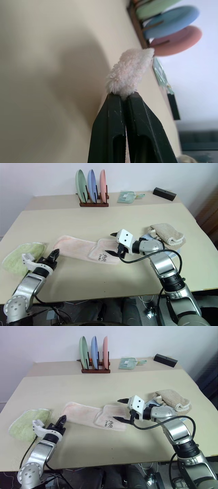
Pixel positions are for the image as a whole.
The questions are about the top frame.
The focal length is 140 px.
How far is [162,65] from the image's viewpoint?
0.74 meters

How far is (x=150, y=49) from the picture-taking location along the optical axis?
101 mm

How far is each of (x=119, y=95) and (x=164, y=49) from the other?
0.47 metres

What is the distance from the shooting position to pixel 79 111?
0.12 metres

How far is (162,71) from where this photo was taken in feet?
2.39

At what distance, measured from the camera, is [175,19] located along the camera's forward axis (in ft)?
1.38

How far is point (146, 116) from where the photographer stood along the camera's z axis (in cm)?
6.5

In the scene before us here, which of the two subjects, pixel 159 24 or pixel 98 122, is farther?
pixel 159 24

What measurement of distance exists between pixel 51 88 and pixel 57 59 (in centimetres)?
2.9

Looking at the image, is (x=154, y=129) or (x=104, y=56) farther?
(x=104, y=56)

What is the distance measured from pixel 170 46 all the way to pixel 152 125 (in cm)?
48.6

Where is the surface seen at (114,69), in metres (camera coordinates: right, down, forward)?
(0.003, -0.008, 0.090)

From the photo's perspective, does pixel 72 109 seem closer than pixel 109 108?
No

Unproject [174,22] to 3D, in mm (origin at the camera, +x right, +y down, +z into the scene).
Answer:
(203, -184, 415)

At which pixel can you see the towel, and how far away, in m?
[131, 69], 0.087 m

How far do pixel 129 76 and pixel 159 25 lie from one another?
0.43 meters

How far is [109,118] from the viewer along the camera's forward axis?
0.208 feet

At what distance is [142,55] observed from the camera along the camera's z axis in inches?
3.77
